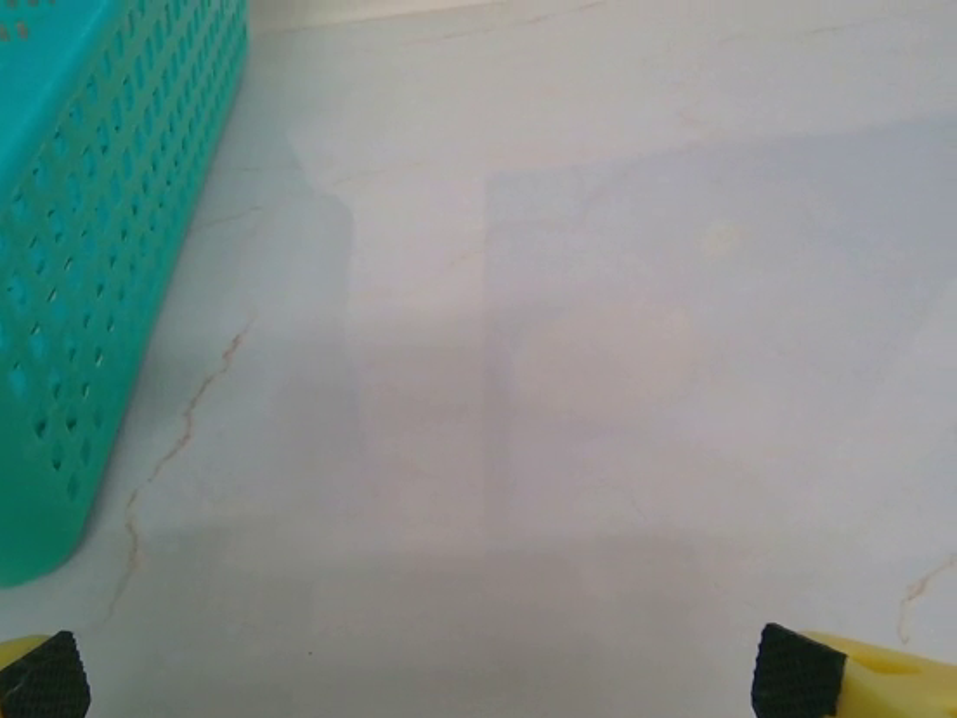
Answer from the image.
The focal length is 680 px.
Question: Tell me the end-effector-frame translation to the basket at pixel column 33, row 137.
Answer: 0.062 m left; 0.065 m up; 0.050 m forward.

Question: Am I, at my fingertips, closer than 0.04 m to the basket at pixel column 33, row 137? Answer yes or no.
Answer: No.

